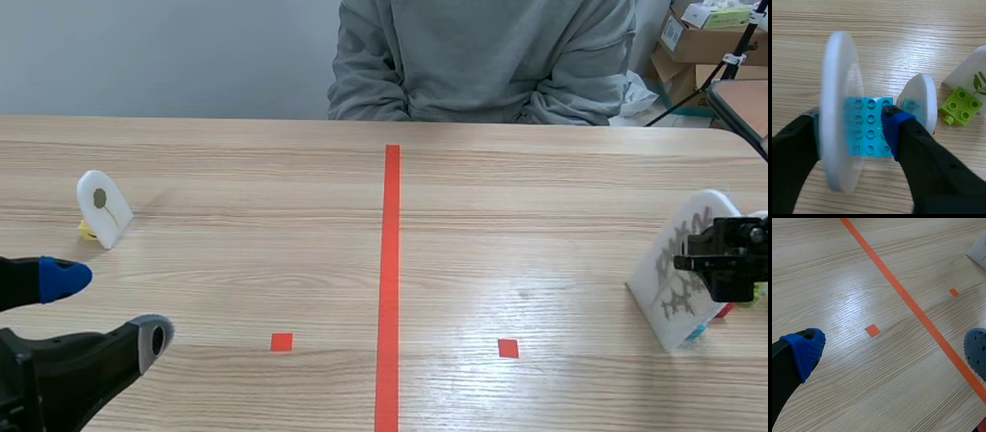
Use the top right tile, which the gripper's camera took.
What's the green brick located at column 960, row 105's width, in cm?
approximately 3.3 centimeters
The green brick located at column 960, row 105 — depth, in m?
approximately 0.193 meters
